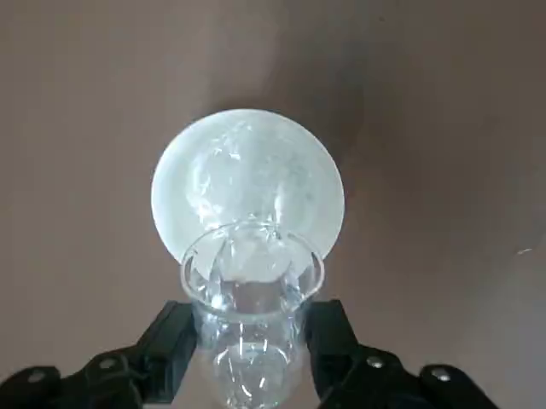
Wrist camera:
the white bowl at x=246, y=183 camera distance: 9 inches
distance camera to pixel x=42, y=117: 9 inches
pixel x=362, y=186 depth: 10 inches
